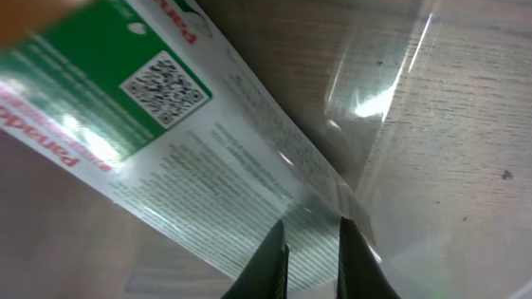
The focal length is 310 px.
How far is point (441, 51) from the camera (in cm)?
9.9
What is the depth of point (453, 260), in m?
0.192
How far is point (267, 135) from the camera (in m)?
0.082
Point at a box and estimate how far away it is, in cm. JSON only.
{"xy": [136, 100], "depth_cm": 7.0}
